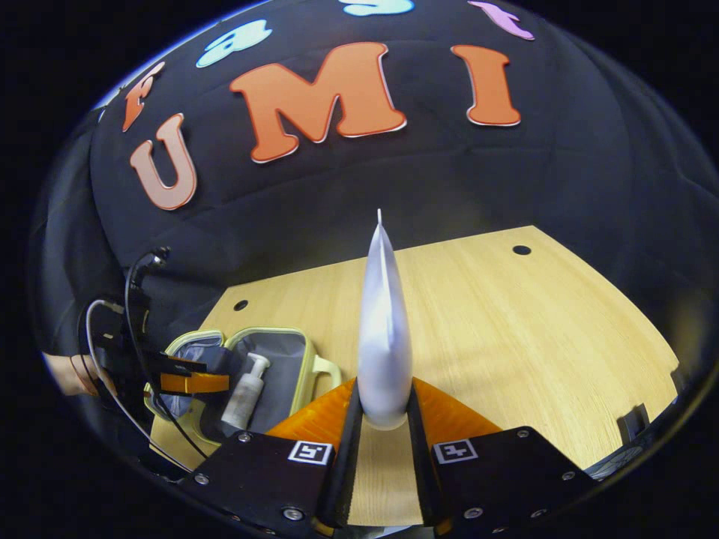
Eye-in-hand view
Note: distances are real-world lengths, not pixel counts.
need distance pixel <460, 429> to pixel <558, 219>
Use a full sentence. Pixel <558, 219> lies at a distance from pixel <460, 429> of about 866 millimetres.
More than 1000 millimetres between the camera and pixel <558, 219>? no
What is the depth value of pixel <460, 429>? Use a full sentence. As far as I can tell, pixel <460, 429> is 76 millimetres from the camera.
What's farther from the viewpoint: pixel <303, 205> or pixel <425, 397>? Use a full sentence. Between pixel <303, 205> and pixel <425, 397>, the greater distance from the camera belongs to pixel <303, 205>.
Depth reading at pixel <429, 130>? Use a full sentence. Seen from the camera, pixel <429, 130> lies at a depth of 442 millimetres.
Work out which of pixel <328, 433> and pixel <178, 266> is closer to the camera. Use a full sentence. Measured from the camera, the closer of pixel <328, 433> and pixel <178, 266> is pixel <328, 433>.
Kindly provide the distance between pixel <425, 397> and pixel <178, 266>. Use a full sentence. Taking depth into account, pixel <425, 397> and pixel <178, 266> are 876 millimetres apart.
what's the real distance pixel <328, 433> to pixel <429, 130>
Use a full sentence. As the crow flies, pixel <328, 433> to pixel <429, 130> is 592 millimetres.
